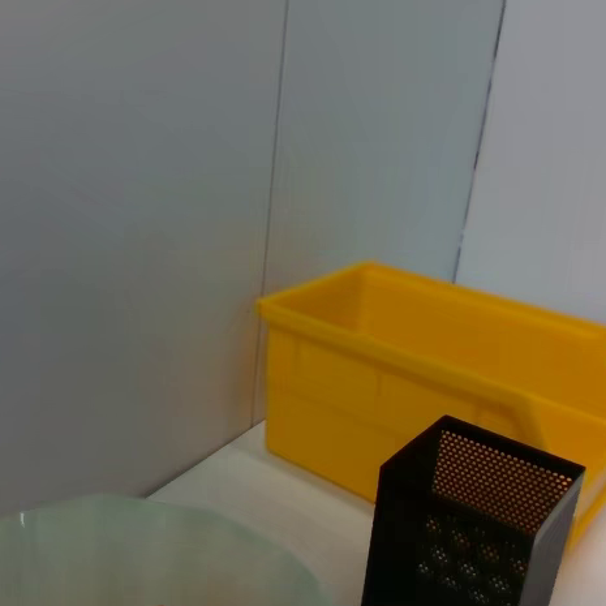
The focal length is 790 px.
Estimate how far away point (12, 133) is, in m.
0.359
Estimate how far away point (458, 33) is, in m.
0.717
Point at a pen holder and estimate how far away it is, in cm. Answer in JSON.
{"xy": [468, 534], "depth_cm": 34.6}
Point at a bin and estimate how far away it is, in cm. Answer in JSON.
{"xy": [442, 378], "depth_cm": 45.1}
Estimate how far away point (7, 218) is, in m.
0.369
